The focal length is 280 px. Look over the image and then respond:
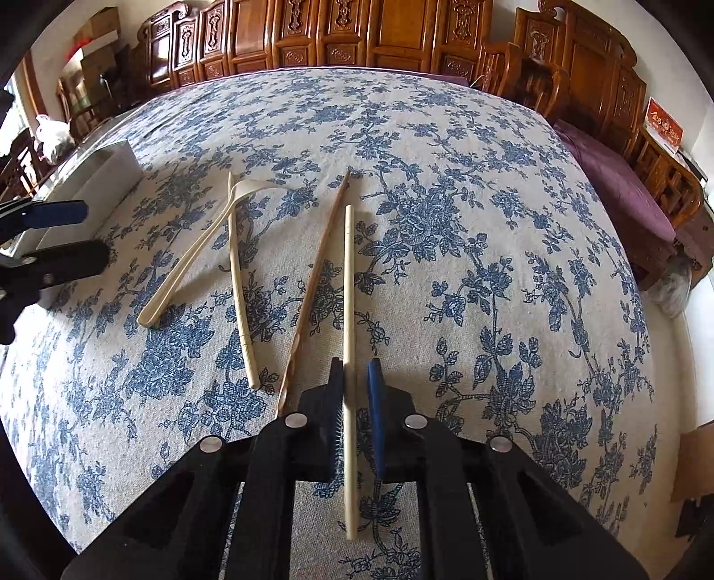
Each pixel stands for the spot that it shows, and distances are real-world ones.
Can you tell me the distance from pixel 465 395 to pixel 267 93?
492 millimetres

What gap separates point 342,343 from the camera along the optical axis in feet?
0.449

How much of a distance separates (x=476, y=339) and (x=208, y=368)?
144mm

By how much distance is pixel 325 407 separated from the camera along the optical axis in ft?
0.280

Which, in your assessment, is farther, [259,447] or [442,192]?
[442,192]

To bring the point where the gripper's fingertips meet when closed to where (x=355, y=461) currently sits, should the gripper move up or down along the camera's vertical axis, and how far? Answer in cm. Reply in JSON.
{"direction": "down", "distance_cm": 3.2}

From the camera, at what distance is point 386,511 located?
9.5 centimetres

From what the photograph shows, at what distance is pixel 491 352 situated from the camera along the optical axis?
13.4 cm

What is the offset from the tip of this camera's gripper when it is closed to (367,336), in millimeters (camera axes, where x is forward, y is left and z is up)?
(9, -5, 19)

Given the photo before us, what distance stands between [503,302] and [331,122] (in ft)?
0.858

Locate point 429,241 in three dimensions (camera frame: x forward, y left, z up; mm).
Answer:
(172, -48, 39)

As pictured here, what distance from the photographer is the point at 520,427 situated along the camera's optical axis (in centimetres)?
11.2

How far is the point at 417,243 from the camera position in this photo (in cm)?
17.1

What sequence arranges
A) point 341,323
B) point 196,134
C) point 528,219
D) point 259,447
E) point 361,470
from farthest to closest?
1. point 196,134
2. point 528,219
3. point 341,323
4. point 361,470
5. point 259,447

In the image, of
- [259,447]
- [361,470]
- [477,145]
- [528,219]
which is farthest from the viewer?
[477,145]

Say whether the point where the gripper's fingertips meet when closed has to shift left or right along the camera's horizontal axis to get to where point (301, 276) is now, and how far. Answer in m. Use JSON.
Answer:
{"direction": "left", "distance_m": 0.032}

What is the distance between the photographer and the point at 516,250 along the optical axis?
0.560ft

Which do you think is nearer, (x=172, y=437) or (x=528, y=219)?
(x=172, y=437)

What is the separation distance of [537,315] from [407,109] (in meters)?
0.304

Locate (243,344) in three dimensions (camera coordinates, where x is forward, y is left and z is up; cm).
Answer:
(13.1, 5.7, -2.2)

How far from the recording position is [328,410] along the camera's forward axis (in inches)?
3.33

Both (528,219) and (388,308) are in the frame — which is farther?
(528,219)

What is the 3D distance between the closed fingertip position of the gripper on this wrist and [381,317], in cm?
3.4

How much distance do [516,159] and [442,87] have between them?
26.7cm

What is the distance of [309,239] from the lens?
172 millimetres

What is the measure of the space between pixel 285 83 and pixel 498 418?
22.15 inches

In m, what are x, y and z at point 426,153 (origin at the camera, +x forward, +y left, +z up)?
(0.230, -0.068, 0.141)
